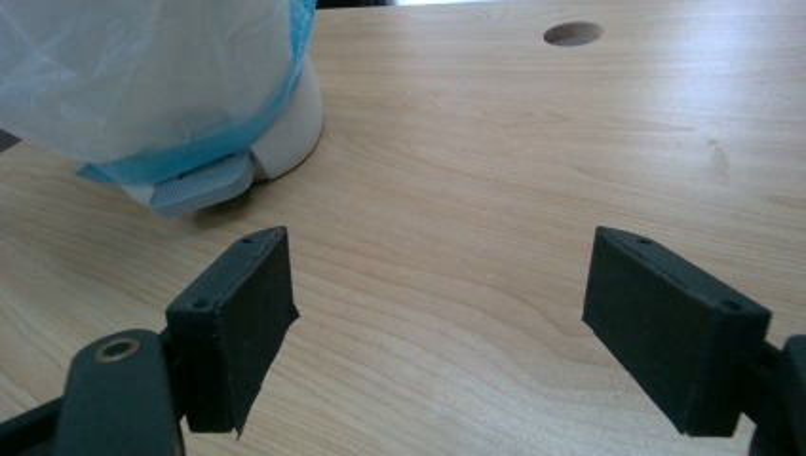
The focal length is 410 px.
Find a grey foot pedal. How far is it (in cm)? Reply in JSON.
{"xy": [194, 190], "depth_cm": 26.8}
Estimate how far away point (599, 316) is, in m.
0.094
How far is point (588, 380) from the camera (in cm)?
16.4
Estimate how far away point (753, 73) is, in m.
0.271
